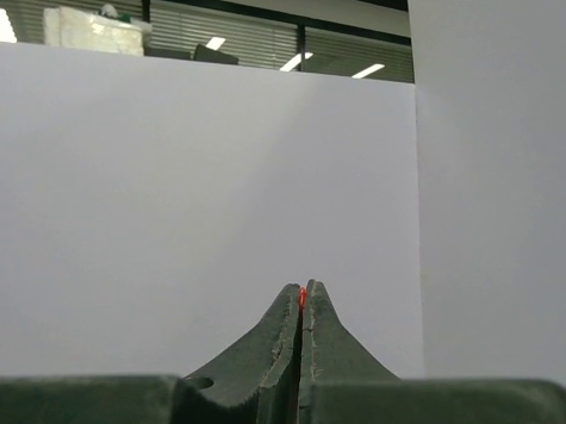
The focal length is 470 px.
The estimated depth of pixel 350,49 from the camera is 3006 mm.
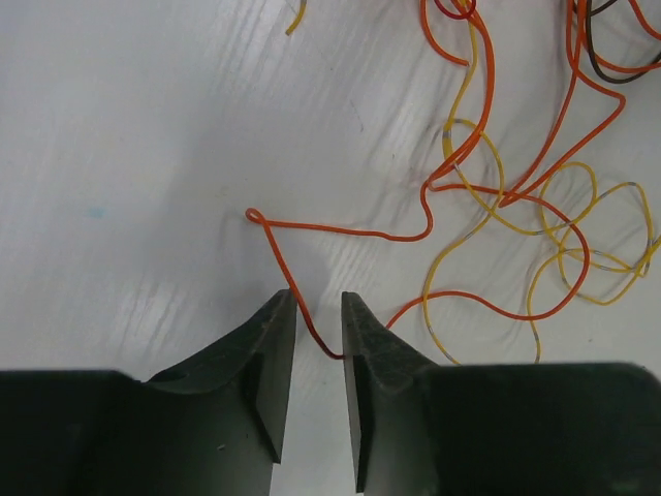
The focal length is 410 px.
The estimated depth of pixel 272,190 from the camera is 152 mm.
